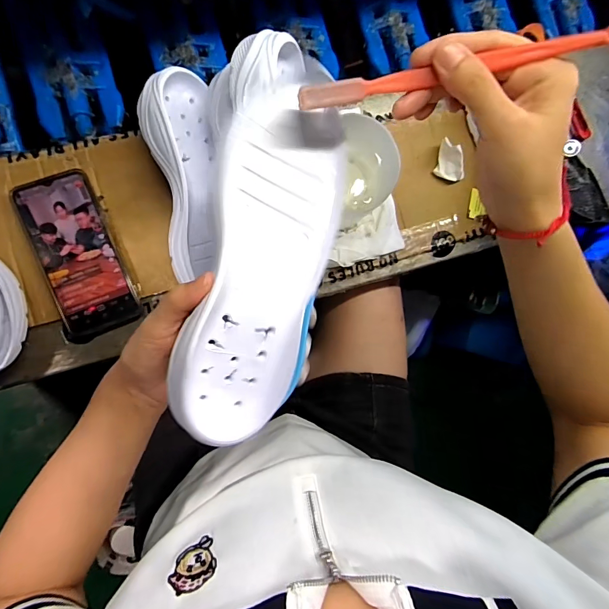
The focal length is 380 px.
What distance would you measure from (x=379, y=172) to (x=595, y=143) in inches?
15.09

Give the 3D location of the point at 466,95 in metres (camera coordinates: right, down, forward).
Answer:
(0.092, -0.118, 0.216)

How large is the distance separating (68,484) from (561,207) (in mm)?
404

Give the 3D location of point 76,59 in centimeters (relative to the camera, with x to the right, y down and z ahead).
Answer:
(-26.6, -28.6, 44.5)

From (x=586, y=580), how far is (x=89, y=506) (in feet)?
1.110

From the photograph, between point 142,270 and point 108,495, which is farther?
point 142,270

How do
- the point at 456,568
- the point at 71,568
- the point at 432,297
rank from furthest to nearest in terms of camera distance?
the point at 432,297 → the point at 71,568 → the point at 456,568

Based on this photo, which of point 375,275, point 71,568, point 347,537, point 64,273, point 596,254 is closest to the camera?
point 347,537

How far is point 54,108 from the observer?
445 mm

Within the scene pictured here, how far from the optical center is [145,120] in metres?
0.348

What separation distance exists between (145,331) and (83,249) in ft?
0.690

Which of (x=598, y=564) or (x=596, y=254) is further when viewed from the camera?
(x=596, y=254)

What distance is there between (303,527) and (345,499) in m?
0.036

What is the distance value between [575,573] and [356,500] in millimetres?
133

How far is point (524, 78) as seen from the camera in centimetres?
21.5

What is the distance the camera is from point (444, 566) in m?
0.232

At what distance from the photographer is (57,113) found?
17.55 inches

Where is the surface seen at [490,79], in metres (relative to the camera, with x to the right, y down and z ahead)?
(0.101, -0.122, 0.207)

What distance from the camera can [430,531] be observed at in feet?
0.816

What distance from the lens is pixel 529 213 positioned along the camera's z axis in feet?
0.781

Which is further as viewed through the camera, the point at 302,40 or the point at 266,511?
the point at 302,40

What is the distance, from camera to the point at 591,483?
0.892ft

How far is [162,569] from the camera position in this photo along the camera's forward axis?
0.777ft
